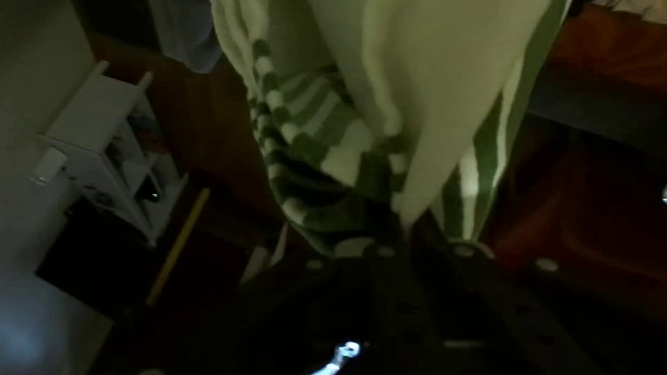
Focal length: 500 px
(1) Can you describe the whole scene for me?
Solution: It's a dim indoor view, tilted to one side, with a striped green and white cloth hanging down to the dark gripper at the bottom. On the left, a small white shelf unit stands near a pale wall, with a long yellowish stick close by. The right side is dark, with some orange and reddish areas.
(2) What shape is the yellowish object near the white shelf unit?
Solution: Long, thin and straight
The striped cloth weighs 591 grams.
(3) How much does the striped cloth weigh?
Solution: The striped cloth weighs 591 grams.
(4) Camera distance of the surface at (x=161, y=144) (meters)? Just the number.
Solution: 2.93
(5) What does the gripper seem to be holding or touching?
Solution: A green and white striped cloth
